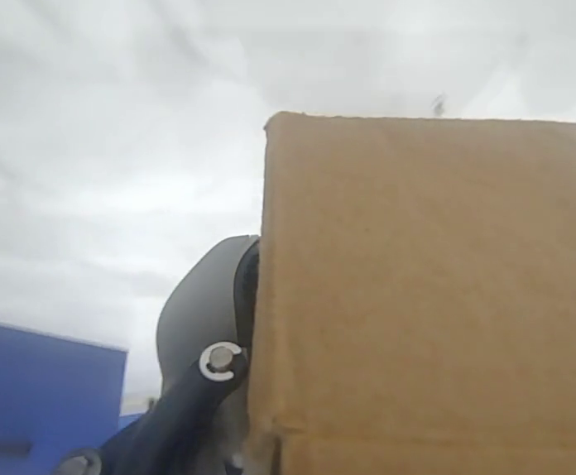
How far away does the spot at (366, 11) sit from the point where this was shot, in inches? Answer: It's 6.2 inches away.
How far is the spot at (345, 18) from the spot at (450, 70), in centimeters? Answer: Close to 5.5 centimeters.
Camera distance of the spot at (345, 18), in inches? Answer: Somewhere near 6.3 inches.
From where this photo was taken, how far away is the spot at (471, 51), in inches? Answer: Close to 6.9 inches.
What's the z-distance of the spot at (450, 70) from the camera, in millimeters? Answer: I'd estimate 182 millimeters.
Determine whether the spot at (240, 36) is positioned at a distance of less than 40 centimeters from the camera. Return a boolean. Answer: true
